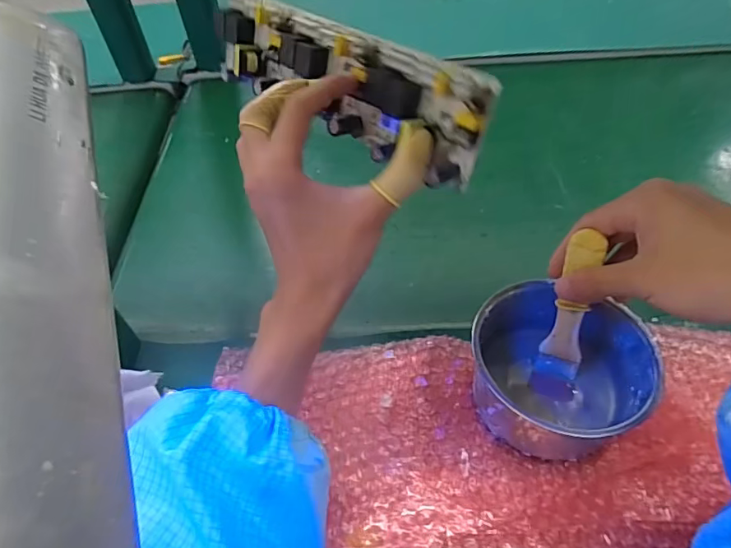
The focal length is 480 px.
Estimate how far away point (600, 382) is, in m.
0.322
